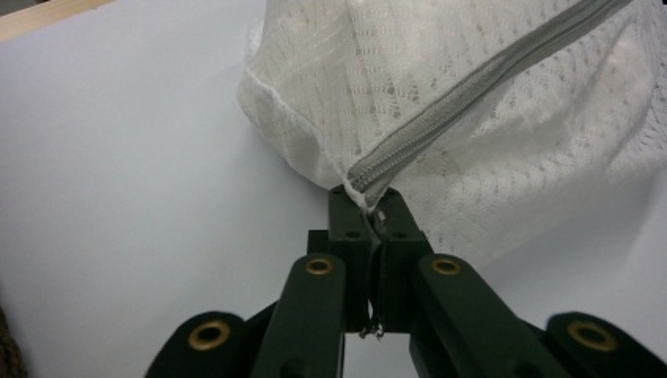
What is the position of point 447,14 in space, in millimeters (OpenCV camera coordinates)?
(44, -67, 131)

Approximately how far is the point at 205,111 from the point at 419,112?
0.18 meters

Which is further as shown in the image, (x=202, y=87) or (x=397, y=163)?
(x=202, y=87)

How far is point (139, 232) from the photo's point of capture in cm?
18.5

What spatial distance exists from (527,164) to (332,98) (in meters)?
0.09

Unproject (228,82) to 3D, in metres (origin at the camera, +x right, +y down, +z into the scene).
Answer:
(-0.080, -0.082, 0.261)

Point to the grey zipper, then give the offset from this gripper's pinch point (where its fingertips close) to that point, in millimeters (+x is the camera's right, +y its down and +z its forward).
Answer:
(472,87), offset (34, -39, -8)

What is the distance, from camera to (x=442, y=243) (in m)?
0.14

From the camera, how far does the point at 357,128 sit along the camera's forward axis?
0.390 ft

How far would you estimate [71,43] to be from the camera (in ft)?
0.93

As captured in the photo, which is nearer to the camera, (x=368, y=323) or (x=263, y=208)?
(x=368, y=323)

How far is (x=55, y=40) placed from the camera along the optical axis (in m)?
0.28

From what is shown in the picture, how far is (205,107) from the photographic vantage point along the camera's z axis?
0.24 m

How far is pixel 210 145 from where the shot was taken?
8.81 inches

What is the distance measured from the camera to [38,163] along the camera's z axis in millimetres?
210

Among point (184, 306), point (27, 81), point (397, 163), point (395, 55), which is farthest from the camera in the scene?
point (27, 81)

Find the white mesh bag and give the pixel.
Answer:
(409, 71)

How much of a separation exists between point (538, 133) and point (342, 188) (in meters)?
0.09
